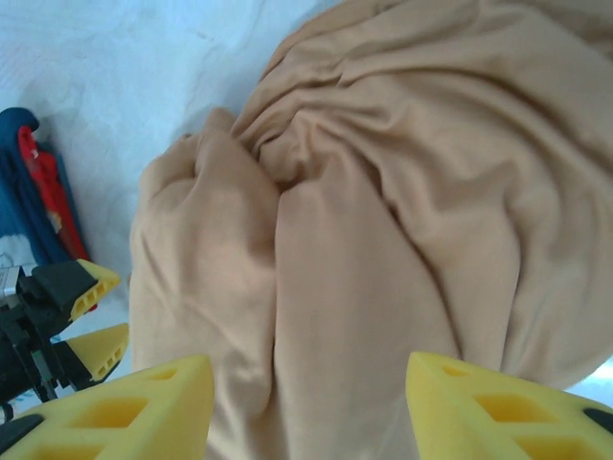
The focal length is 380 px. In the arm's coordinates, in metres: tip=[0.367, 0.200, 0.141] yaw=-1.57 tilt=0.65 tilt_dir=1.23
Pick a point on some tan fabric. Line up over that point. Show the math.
Tan fabric: at (403, 196)
Where the gripper would land: (438, 259)
Offset right in the picture ≈ -0.014 m
Offset up in the picture ≈ 0.029 m
Picture right, in the arm's axes = (cos(yaw), sin(yaw)) = (cos(-1.57), sin(-1.57)) = (0.001, -1.000)
Picture up, in the arm's axes = (-sin(yaw), cos(yaw)) = (1.000, 0.001)
Move = offset right * picture right + offset up * picture up = -0.014 * (0.001, -1.000) + 0.029 * (1.000, 0.001) = (0.029, 0.014) m
Goal = tip + move = (0.367, 0.200) + (0.029, 0.014) = (0.396, 0.214) m
Distance to move = sqrt(0.029^2 + 0.014^2) = 0.032 m
Lined up to begin with (within 0.02 m)? 0.032 >= 0.02, so no
